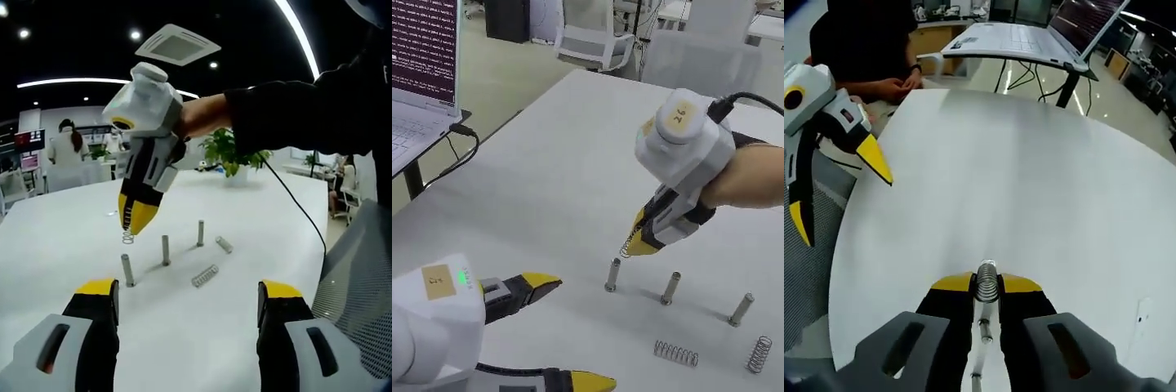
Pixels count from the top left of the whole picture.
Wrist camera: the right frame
<question>Does the spot at pixel (959, 147) appear deeper in the image than the spring at pixel (986, 283)?</question>
<answer>yes</answer>
<question>How far does the spot at pixel (1075, 103) lie from the point of view of this shot? Measure in centimeters.</question>
<answer>roughly 162.1 centimetres</answer>
<question>Could you work out the distance between the spot at pixel (923, 105) and the spring at pixel (986, 283)? Measure in centimeters.</question>
<answer>roughly 37.8 centimetres</answer>
<question>Find the depth of the spot at pixel (923, 105). Measure in centimeters.</question>
<answer>roughly 33.9 centimetres</answer>
<question>Check: the spot at pixel (1075, 307) nearer than 9 centimetres to camera?</question>
<answer>no</answer>
<question>Could you estimate how far the spot at pixel (960, 191) is from the camera? Measure in centimeters.</question>
<answer>roughly 25.5 centimetres</answer>
<question>Tell me how far it is between the spot at pixel (960, 191) and the spot at pixel (1063, 194). Measure in centimeters.</question>
<answer>roughly 16.7 centimetres</answer>
